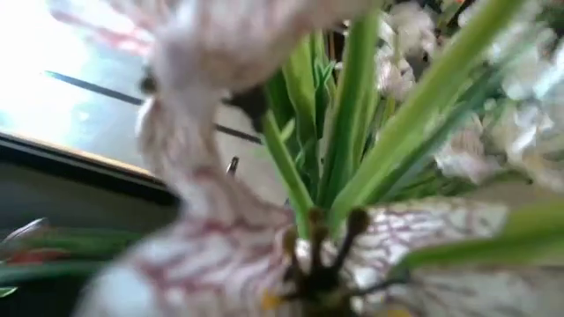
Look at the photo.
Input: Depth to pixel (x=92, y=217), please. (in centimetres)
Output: 34.3
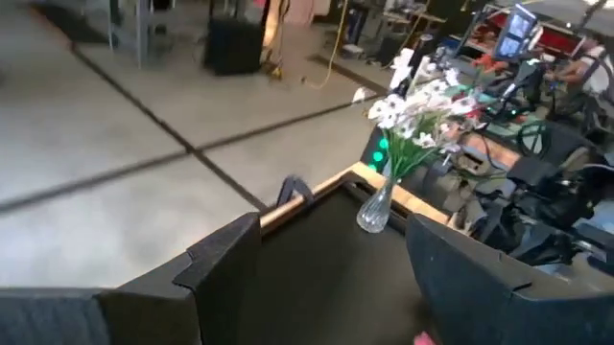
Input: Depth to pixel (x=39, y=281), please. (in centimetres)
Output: 127.7
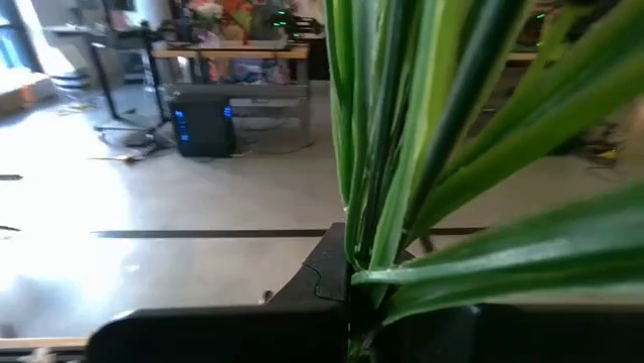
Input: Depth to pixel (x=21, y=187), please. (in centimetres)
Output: 247.5
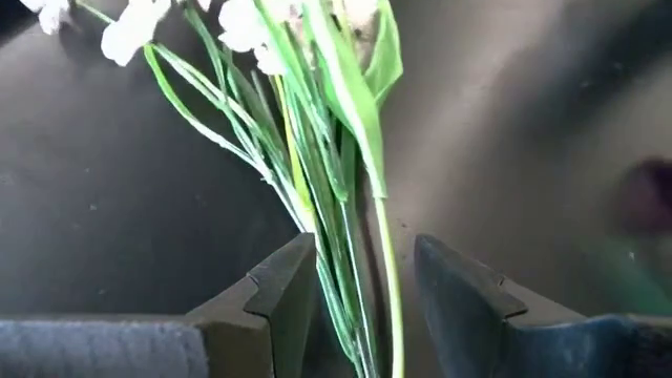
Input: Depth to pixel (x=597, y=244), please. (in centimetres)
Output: 17.8
